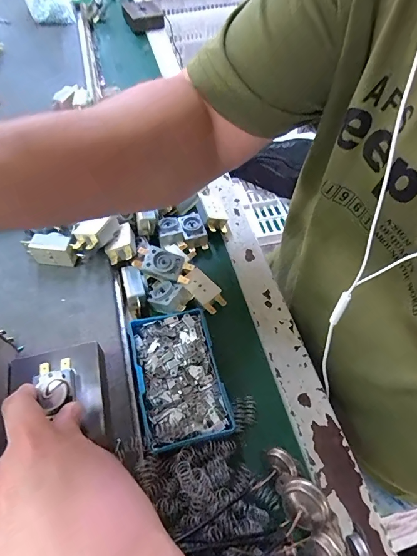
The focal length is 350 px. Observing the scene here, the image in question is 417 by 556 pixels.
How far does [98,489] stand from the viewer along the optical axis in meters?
0.16

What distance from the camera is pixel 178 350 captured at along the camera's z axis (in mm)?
316

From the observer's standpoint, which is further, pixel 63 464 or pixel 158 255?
pixel 158 255

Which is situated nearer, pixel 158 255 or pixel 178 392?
pixel 178 392

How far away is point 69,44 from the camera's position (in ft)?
2.03

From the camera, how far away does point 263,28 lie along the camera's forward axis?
0.24 m

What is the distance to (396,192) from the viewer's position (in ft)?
0.79

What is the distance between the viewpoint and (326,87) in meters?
0.26

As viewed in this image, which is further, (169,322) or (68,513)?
(169,322)

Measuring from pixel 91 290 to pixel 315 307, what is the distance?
0.22 meters

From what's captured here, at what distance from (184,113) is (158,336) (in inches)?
7.44

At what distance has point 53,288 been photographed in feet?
1.08

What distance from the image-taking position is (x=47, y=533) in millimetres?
144

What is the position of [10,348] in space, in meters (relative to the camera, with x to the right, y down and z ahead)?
(-0.155, 0.055, 0.274)

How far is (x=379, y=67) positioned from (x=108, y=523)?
280mm

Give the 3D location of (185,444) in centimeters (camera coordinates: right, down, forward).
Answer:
(-1.8, 12.9, 27.1)

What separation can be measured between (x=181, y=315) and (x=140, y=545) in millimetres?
204

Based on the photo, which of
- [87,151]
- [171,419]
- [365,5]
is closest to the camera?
[87,151]

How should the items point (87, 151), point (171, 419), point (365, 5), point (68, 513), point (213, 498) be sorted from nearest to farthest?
1. point (68, 513)
2. point (87, 151)
3. point (365, 5)
4. point (213, 498)
5. point (171, 419)

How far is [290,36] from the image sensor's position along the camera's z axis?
0.765ft

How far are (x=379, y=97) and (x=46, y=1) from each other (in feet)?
2.21

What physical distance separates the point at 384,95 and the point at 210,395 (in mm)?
255

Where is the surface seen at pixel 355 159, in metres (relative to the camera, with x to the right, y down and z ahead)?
(0.110, -0.088, 0.260)
